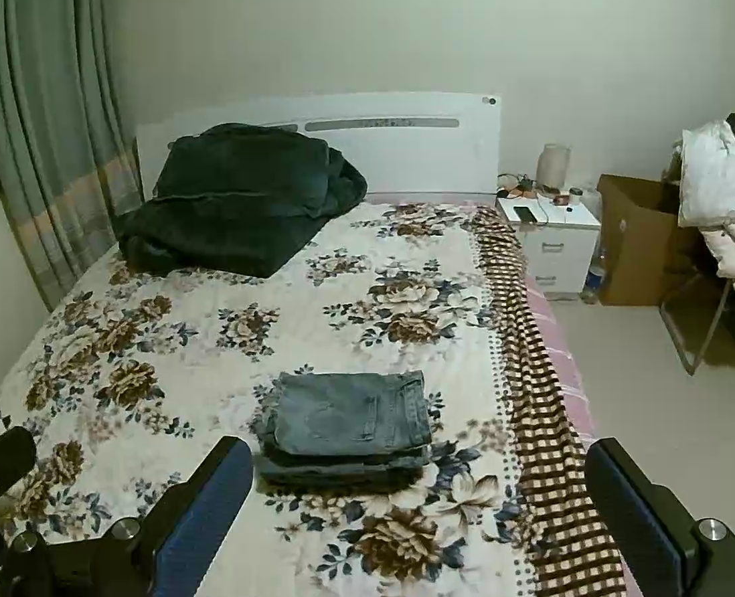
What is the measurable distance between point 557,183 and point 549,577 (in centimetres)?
171.1

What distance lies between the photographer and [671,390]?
1343mm

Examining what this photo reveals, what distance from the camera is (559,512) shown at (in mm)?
607

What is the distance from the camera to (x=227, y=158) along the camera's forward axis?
1.44 metres

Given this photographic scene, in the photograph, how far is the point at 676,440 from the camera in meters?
1.16

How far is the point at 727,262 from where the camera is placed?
3.549 feet

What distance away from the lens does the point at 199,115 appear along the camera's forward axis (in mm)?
1689

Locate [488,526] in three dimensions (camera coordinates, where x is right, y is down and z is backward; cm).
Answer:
(20.3, 39.6, -61.2)

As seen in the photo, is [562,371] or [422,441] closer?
[422,441]

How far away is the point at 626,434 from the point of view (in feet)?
4.04

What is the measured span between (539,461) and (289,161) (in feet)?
4.35

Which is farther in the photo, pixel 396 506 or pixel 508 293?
pixel 508 293

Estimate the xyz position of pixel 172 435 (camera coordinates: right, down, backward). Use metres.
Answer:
(-0.446, 0.296, -0.813)

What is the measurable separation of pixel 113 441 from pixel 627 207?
2.03 metres

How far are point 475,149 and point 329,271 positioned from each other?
0.92m

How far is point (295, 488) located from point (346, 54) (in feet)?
5.33

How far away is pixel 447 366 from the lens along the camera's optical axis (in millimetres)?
933

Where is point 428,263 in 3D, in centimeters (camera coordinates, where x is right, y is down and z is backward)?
(19.2, -11.3, -129.9)

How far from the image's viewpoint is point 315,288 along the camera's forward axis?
1.22 metres

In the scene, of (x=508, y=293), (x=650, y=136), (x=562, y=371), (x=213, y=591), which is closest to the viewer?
(x=213, y=591)

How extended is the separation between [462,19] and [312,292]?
1.29 metres

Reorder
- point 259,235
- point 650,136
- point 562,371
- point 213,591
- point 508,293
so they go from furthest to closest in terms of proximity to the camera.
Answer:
point 650,136, point 259,235, point 508,293, point 562,371, point 213,591

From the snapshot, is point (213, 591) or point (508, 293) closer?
point (213, 591)
